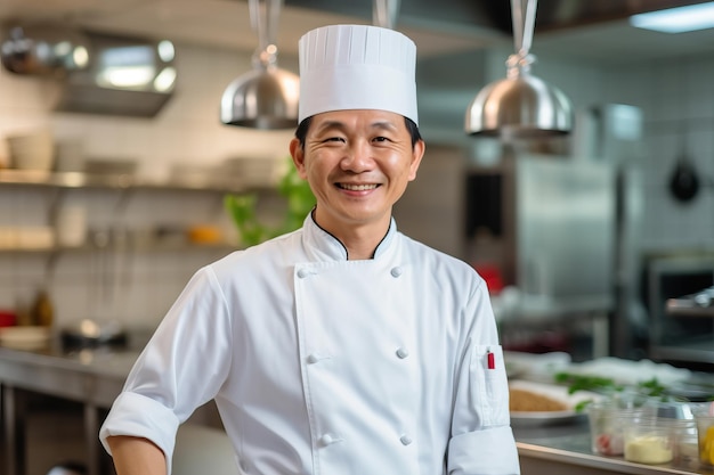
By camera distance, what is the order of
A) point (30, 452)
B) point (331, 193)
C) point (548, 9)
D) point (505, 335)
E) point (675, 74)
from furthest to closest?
1. point (675, 74)
2. point (505, 335)
3. point (30, 452)
4. point (548, 9)
5. point (331, 193)

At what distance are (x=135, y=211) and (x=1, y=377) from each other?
1.96 metres

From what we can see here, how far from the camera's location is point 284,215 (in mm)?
7098

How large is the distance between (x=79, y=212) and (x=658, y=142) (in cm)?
438

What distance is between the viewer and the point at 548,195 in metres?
6.37

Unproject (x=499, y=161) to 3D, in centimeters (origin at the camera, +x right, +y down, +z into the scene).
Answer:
(95, -51, 679)

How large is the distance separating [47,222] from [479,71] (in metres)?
2.88

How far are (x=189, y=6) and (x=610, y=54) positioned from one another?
11.2 ft

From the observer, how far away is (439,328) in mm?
1946

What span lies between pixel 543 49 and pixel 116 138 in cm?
294

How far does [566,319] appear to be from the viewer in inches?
258

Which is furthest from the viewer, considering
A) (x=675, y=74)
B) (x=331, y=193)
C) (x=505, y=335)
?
(x=675, y=74)

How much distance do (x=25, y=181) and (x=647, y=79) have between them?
4706 mm

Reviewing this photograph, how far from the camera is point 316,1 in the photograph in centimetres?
393

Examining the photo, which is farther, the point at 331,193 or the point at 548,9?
the point at 548,9

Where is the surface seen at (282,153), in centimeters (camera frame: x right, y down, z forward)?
(-52, -59, 716)

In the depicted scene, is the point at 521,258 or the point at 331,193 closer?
the point at 331,193

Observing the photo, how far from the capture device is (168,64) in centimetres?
610

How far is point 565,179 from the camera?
6477 mm

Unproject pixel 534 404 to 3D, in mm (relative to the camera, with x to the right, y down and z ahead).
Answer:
(481, 455, 2766)

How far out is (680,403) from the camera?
7.70ft

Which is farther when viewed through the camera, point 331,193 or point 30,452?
point 30,452

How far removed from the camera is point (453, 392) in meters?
1.94
